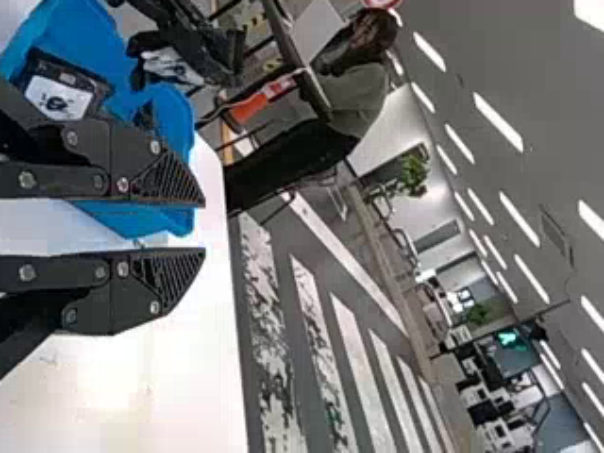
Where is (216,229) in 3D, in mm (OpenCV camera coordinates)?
(-150, 5, 737)

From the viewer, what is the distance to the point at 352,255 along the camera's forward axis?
18.669ft

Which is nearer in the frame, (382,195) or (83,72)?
(83,72)

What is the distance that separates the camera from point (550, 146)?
407.9 cm

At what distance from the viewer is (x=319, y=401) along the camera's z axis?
2.56 meters

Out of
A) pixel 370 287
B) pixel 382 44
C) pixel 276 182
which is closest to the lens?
pixel 382 44

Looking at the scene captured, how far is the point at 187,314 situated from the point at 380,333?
15.561 feet

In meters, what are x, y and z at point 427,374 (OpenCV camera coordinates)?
(1.926, 2.274, 6.137)

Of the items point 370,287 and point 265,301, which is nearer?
point 265,301

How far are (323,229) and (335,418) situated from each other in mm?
2687

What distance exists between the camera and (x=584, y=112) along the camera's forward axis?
327.7cm

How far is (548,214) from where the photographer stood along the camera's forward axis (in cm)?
485.3

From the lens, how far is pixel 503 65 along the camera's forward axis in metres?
4.19

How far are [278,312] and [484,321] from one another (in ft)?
19.47

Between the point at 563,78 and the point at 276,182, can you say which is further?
the point at 563,78

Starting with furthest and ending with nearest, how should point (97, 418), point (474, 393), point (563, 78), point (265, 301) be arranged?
point (474, 393) > point (563, 78) > point (265, 301) > point (97, 418)

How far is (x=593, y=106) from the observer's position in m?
3.12

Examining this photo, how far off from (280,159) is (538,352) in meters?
6.94

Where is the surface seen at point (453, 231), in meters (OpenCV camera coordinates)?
(2.872, 0.092, 7.536)

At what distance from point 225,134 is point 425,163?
192.84 inches

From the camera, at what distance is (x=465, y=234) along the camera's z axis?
7508 millimetres

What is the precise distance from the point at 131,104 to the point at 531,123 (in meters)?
4.60

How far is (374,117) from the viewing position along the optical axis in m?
2.16
